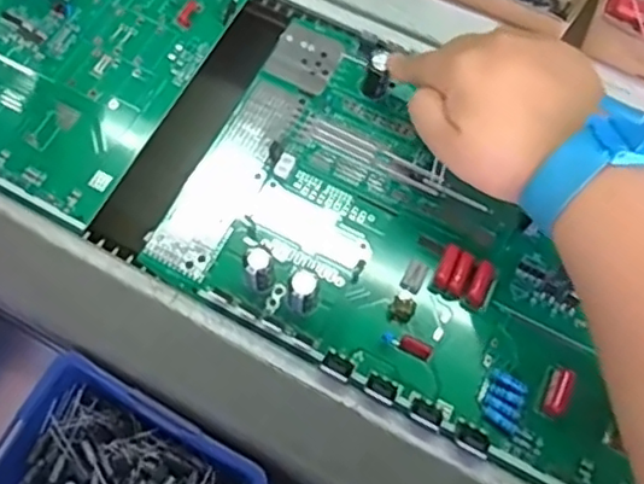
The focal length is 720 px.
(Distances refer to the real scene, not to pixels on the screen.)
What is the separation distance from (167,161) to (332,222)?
0.102 m

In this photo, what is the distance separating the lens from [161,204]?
1.307 feet

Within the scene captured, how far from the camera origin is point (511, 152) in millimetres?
322

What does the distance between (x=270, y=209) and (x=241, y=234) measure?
2.2cm

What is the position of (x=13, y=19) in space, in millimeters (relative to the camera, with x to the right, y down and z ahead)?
(-197, -141, 435)

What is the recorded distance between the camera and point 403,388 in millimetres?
372

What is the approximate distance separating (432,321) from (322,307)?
57 mm

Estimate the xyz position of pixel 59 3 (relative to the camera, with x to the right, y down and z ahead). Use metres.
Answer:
(-0.170, -0.154, 0.441)

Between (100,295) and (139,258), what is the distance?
3.0 cm

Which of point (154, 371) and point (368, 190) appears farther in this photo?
point (368, 190)

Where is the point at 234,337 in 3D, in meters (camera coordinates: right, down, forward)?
(-0.044, 0.046, 0.367)

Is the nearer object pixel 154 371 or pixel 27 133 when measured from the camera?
pixel 154 371

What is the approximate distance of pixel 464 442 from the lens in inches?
13.57

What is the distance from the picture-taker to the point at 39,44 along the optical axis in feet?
1.413

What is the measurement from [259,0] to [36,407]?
0.272 meters

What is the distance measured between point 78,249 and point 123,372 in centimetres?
7.2

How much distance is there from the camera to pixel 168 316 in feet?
1.202

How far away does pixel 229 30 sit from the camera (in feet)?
1.439

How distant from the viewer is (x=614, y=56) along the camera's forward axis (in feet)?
1.368

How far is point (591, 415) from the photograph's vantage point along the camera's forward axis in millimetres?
368
